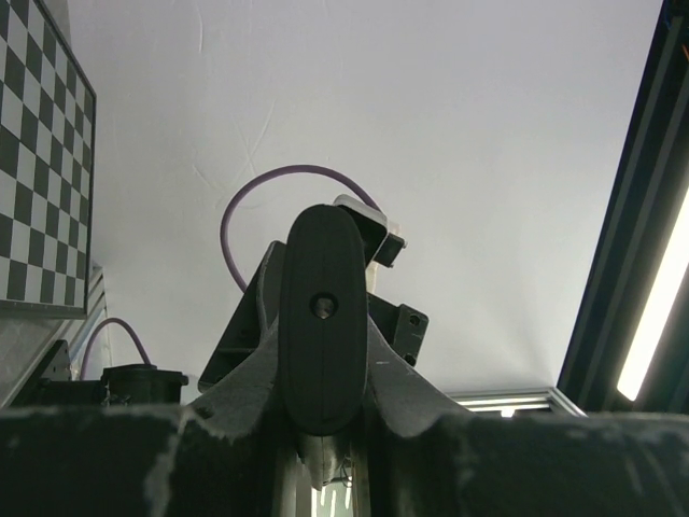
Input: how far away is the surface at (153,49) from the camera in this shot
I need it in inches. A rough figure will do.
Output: Roughly 26 inches.
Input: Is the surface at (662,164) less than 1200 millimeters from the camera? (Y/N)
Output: N.
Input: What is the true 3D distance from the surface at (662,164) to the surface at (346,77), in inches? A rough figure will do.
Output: Roughly 76 inches.
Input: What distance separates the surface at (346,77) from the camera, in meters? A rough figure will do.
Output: Roughly 0.73 meters.
